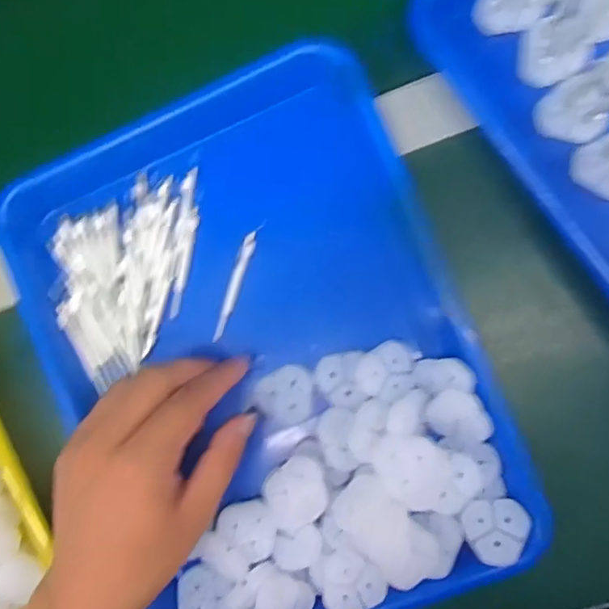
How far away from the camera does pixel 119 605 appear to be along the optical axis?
0.938ft

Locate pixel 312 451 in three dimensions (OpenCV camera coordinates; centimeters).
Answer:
(0.5, 8.9, 34.3)

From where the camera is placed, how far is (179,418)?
0.30 metres

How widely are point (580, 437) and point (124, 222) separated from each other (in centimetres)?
32.1

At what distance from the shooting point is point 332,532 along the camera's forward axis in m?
0.33

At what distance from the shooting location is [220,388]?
327 mm

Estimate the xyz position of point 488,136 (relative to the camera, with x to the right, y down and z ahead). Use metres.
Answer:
(0.109, -0.099, 0.351)

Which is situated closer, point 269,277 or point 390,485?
point 390,485

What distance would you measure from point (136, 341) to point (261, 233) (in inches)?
4.17

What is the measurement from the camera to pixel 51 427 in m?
0.35

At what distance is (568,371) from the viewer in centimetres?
36.0

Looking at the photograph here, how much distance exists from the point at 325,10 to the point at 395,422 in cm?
39.6

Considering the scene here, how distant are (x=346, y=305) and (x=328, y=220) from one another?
53 millimetres

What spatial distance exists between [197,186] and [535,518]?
28.1cm

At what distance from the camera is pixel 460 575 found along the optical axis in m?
0.32

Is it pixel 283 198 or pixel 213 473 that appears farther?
pixel 283 198

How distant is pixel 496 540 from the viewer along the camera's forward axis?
32.0 centimetres

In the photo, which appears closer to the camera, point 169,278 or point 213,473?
point 213,473

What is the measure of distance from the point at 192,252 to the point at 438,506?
0.21 meters

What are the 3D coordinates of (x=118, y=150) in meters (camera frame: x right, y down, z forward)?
(-0.117, -0.096, 0.363)

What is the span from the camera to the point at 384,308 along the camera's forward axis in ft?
1.15
